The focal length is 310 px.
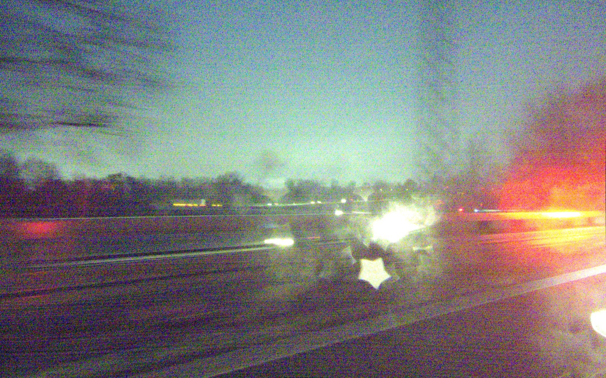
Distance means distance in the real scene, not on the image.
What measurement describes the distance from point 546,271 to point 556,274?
6.9 inches

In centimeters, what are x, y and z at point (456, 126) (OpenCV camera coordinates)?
(916, -379, 1887)

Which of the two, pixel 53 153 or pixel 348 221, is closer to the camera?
pixel 348 221

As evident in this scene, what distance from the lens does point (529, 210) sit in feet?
24.3

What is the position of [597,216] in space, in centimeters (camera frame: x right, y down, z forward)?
(903, 76, 959)

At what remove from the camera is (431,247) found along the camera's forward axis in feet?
17.7

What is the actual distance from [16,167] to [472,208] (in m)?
13.8

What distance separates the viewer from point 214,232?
3724 millimetres

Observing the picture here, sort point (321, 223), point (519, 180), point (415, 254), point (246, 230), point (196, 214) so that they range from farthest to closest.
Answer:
point (519, 180)
point (415, 254)
point (321, 223)
point (246, 230)
point (196, 214)

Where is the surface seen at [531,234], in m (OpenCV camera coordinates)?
(5.20, 0.96, 7.12)

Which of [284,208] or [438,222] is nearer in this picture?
[284,208]

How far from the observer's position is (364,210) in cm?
491

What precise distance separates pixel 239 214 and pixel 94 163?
36.4 feet

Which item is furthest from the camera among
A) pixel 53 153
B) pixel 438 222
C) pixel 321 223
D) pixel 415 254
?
pixel 53 153

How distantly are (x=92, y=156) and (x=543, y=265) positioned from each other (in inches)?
543

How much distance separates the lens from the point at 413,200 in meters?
20.2

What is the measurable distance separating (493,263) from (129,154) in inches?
458

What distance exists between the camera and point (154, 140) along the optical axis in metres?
8.56

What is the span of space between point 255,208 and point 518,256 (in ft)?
22.4

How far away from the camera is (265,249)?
2124cm

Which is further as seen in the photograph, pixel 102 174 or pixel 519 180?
pixel 519 180

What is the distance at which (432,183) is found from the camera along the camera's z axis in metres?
18.6

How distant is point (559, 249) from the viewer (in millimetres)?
8449
